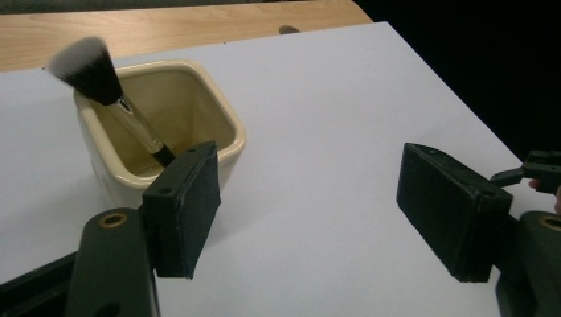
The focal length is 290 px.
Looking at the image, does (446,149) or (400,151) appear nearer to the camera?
(400,151)

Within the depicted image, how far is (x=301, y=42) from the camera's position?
0.451m

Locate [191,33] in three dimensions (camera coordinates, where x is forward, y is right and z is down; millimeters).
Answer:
(400, -125, -175)

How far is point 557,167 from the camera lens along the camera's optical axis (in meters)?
0.337

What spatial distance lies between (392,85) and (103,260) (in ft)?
1.658

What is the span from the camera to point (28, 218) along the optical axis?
209mm

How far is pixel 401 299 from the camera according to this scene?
291 millimetres

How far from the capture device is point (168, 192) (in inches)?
2.83

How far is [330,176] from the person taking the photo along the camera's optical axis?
1.106ft

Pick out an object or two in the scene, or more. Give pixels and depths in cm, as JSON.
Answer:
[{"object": "brush", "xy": [106, 93], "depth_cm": 15.7}, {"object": "cup", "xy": [218, 124], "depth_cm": 20.2}]

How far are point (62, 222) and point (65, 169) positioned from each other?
0.046 metres

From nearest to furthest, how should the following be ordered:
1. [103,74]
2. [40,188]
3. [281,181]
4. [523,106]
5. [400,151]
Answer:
[103,74], [40,188], [281,181], [400,151], [523,106]

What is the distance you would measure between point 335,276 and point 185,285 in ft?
0.453

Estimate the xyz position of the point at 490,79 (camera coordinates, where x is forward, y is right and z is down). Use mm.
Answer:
(903, 664, -250)

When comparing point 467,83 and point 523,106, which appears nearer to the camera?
point 523,106

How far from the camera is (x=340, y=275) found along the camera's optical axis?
0.279 m

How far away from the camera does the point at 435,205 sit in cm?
8.4

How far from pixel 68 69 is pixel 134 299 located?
5.75 inches
